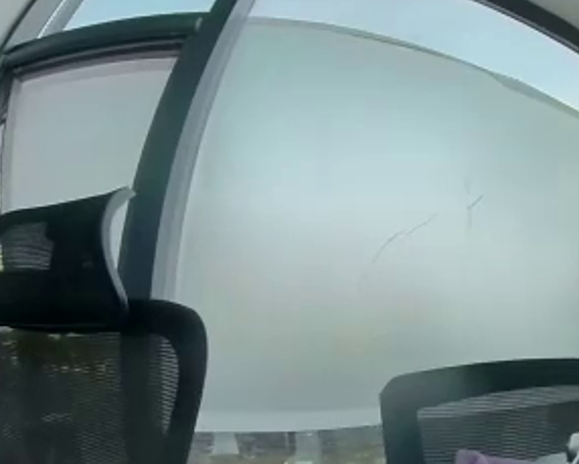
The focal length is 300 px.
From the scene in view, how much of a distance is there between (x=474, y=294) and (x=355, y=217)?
1.405ft

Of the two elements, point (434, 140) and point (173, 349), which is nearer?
point (173, 349)

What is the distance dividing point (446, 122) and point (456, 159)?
0.469 feet

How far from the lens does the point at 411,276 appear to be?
0.814 m

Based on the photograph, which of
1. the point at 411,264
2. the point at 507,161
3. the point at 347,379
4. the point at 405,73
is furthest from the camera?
the point at 405,73

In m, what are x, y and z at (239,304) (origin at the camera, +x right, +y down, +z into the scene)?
(-0.134, 0.183, 0.835)

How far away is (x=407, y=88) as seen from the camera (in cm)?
101.2

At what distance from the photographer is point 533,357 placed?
69.6cm

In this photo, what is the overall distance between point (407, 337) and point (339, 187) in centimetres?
47.4

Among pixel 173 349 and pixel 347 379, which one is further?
pixel 347 379

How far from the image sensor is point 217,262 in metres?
0.874

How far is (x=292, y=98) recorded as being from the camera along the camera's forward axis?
1.013 meters

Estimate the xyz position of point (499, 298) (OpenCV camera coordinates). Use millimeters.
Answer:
(628, 182, 768)

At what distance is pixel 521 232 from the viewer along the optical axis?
2.724 ft

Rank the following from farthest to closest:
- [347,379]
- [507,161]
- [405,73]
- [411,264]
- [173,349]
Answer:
[405,73], [507,161], [411,264], [347,379], [173,349]

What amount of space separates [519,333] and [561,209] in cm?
53.2

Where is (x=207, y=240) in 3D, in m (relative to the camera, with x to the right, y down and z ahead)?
(-0.219, 0.018, 0.895)

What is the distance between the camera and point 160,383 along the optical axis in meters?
0.311

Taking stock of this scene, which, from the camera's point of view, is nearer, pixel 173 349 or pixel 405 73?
pixel 173 349

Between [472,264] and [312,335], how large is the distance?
1.724 ft

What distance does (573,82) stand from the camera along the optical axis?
108.3cm

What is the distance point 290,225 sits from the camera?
2.909ft

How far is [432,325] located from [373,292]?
0.197m
